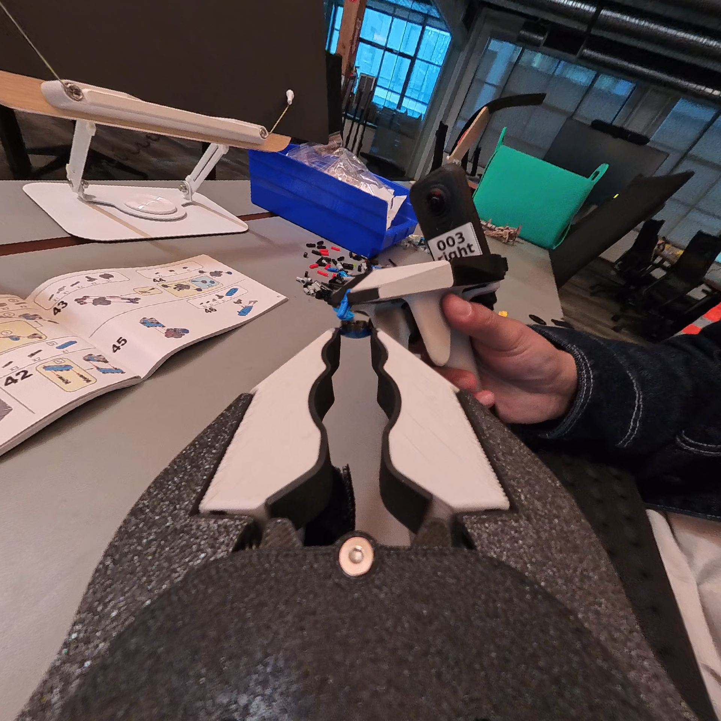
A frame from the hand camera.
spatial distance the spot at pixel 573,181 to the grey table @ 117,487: 151.3 centimeters
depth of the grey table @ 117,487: 16.8 centimeters
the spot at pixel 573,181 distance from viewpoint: 111.7 centimeters
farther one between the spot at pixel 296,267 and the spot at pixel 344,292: the spot at pixel 296,267
